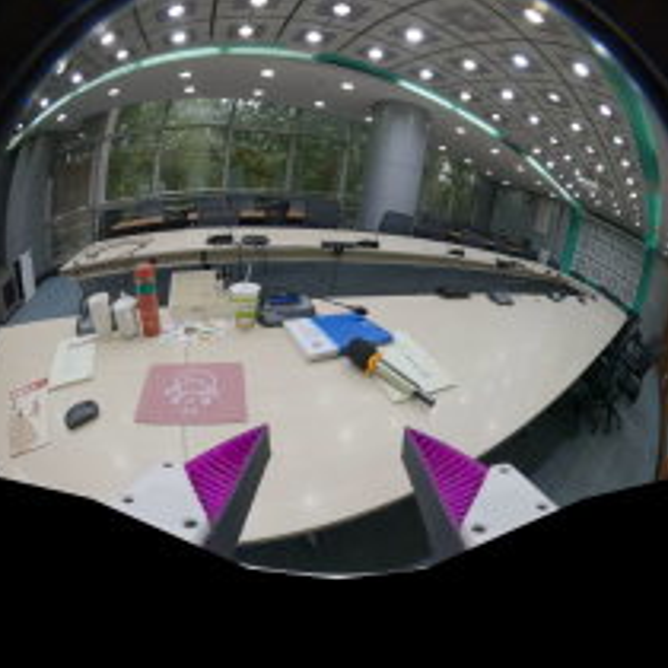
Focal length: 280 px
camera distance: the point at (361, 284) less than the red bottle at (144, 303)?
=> nope
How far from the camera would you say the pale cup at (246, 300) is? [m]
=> 0.79 m
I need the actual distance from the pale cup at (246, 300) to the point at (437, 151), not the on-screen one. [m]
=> 7.76 m
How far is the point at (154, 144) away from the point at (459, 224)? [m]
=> 8.61 m
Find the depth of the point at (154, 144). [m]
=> 3.32 m
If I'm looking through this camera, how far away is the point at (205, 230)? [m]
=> 2.33 m
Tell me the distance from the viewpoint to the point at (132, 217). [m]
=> 3.81 m
